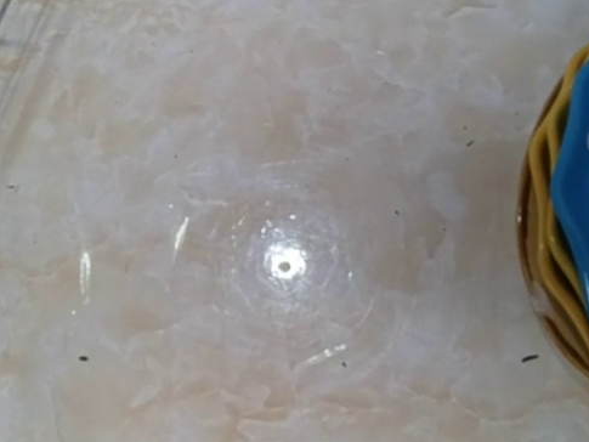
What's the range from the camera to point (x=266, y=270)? 0.297 m
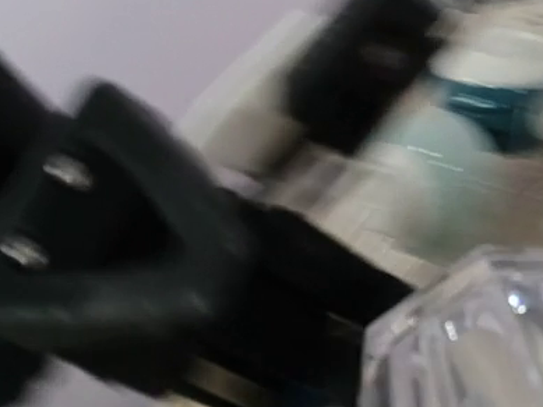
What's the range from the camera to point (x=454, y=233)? 0.457 m
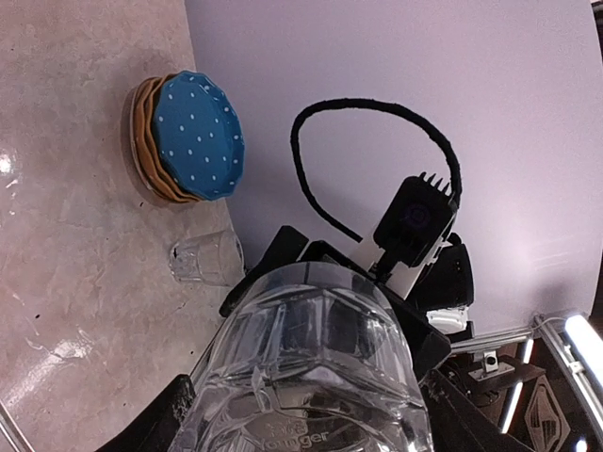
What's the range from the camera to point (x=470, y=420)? 0.068 m
